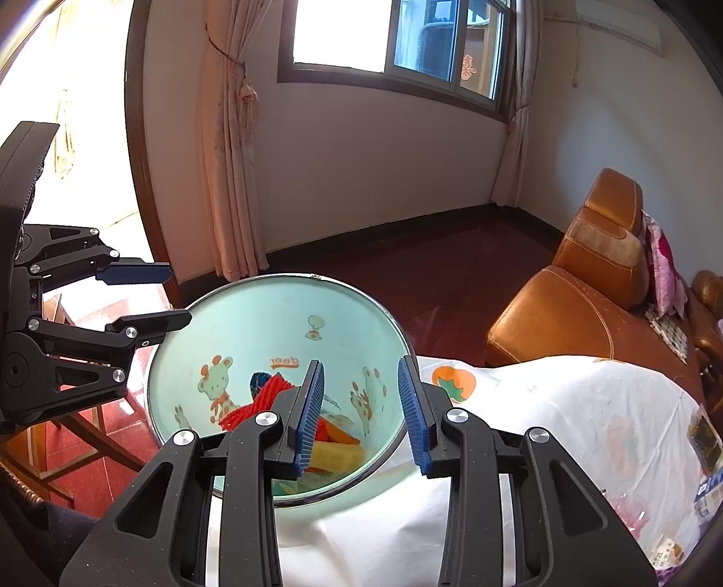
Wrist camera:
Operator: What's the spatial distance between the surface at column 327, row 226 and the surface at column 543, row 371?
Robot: 1187 mm
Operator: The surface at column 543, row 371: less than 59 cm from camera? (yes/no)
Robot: yes
